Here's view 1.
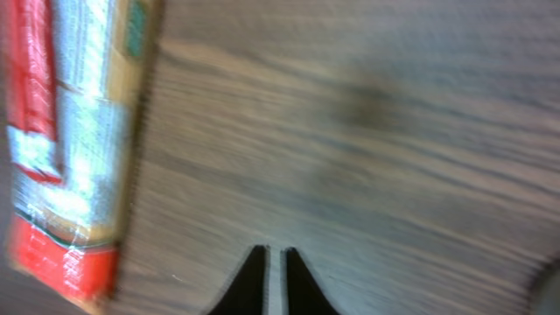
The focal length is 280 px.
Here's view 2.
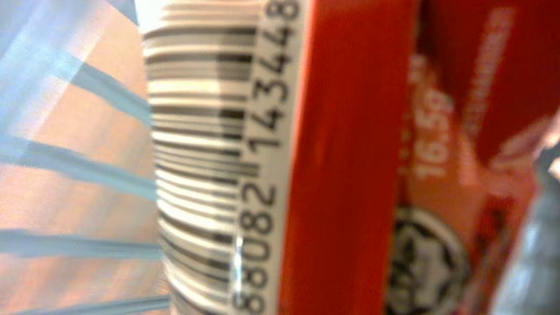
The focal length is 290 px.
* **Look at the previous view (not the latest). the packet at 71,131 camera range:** 6.5 in
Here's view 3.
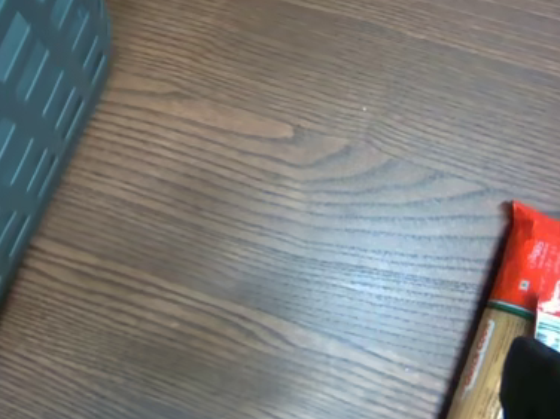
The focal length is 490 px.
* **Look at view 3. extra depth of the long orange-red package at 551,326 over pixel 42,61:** 2.7 in
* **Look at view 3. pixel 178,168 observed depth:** 12.5 in
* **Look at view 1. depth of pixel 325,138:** 6.1 in
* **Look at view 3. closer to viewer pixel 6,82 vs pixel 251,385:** Pixel 6,82
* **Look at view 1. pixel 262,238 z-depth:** 7.0 in
